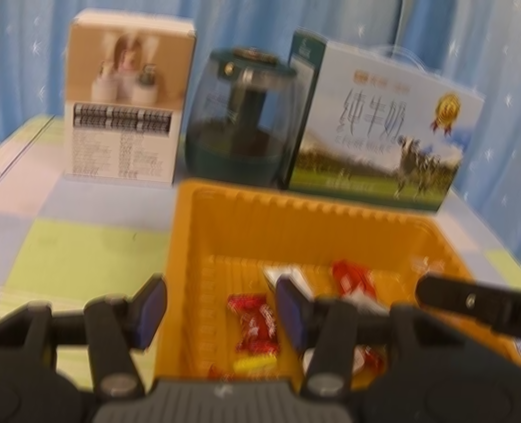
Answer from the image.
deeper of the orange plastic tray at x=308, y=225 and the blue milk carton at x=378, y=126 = the blue milk carton
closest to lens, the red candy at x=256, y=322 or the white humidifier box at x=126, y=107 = the red candy
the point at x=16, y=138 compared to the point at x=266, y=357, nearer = the point at x=266, y=357
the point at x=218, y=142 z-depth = 0.376 m
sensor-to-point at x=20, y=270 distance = 0.244 m
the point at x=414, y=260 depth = 0.350 m
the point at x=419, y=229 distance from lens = 0.350 m
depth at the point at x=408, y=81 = 0.388 m
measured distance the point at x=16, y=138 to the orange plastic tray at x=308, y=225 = 0.415 m
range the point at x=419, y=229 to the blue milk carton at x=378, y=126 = 0.141 m
